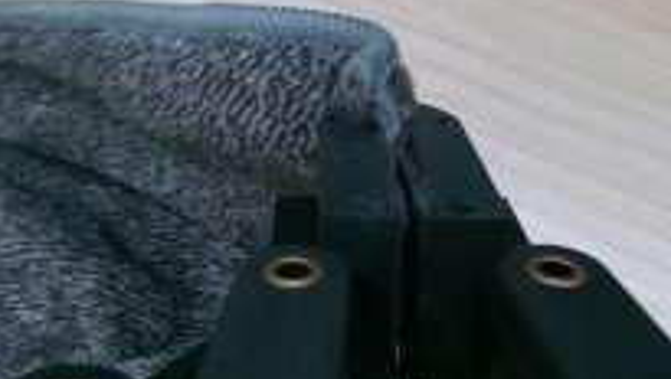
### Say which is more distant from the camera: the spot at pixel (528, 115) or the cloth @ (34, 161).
spot at pixel (528, 115)

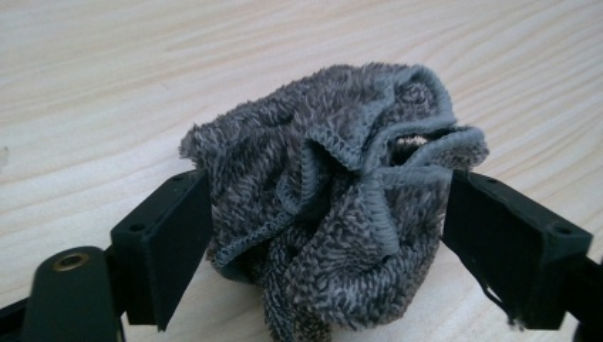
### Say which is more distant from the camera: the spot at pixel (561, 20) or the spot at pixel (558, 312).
spot at pixel (561, 20)

